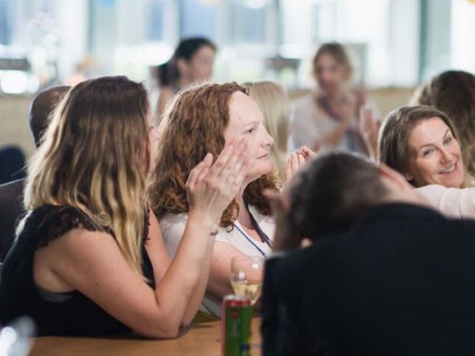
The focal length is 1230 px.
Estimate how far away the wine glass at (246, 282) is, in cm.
287.3
